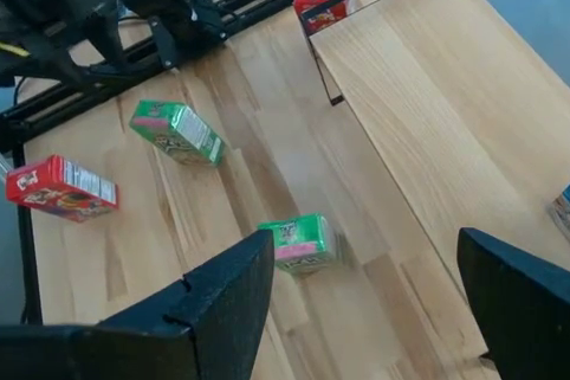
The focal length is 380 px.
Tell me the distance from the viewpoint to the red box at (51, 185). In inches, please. 19.5 inches
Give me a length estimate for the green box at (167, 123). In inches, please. 5.3 inches
